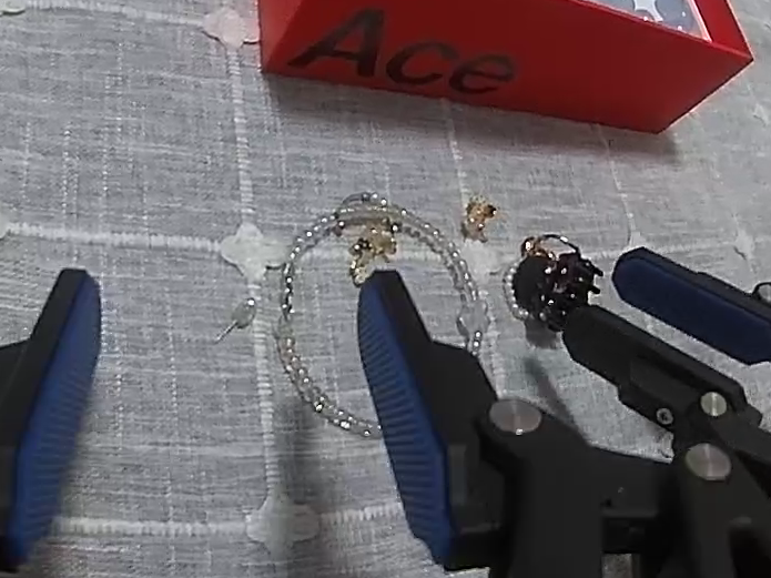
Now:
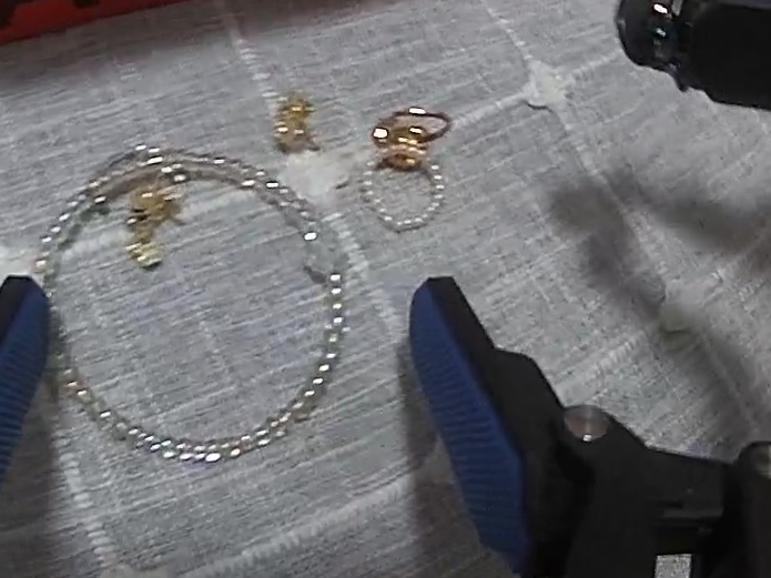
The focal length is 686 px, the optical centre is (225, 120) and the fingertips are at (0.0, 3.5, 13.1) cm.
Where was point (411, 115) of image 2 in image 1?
[555, 239]
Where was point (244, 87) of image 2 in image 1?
[450, 178]
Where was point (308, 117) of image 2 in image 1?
[488, 216]
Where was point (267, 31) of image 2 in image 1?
[472, 142]
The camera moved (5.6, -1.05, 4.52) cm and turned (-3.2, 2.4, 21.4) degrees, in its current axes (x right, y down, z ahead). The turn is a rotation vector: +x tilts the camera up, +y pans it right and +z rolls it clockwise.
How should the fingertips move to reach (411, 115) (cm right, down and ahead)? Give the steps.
Match in image 1: (555, 239)
Lens distortion: too large to triangulate
Depth by eye ≈ 16.2 cm
Right of the camera = (x - centre x) * depth / focal length = (411 - 225) * 16.2 / 686 = 4.4 cm
Down from the camera = (y - centre y) * depth / focal length = (115 - 120) * 16.2 / 686 = -0.1 cm
From the fingertips = (right, down, depth) - fingertips = (4.4, -0.1, 16.2) - (0.0, 3.5, 13.1) = (4.4, -3.6, 3.1) cm
Would closing now pinch that exact spot? no
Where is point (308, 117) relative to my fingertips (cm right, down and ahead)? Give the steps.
Match in image 1: (488, 216)
Lens distortion: too large to triangulate
Depth by eye ≈ 15.9 cm
Right of the camera = (x - centre x) * depth / focal length = (308 - 225) * 15.9 / 686 = 1.9 cm
Down from the camera = (y - centre y) * depth / focal length = (117 - 120) * 15.9 / 686 = -0.1 cm
From the fingertips = (right, down, depth) - fingertips = (1.9, -0.1, 15.9) - (0.0, 3.5, 13.1) = (1.9, -3.6, 2.8) cm
Would closing now pinch that exact spot? no
